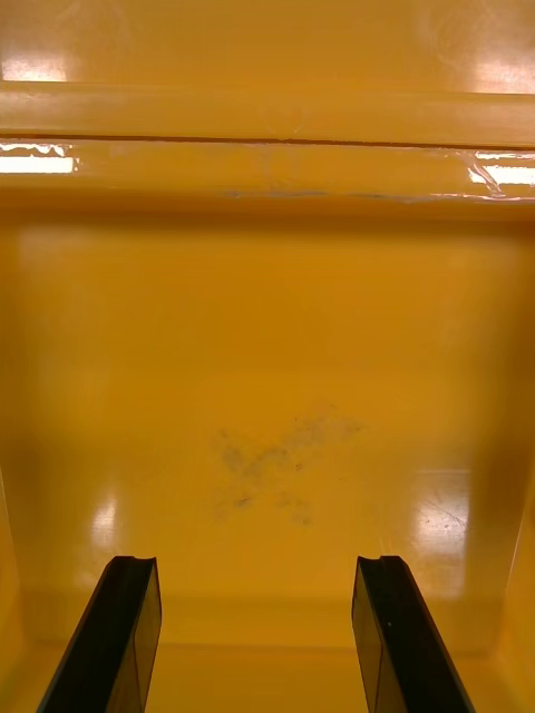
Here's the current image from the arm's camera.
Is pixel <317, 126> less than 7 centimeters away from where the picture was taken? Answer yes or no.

no

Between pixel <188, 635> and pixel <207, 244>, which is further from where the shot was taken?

pixel <188, 635>

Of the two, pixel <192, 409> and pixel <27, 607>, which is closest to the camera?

pixel <192, 409>

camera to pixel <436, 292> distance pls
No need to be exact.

approx. 22 centimeters

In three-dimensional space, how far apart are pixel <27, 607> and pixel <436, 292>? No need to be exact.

approx. 30 centimeters

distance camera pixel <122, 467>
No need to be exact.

approx. 24 centimeters

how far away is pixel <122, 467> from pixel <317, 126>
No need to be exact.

approx. 20 centimeters

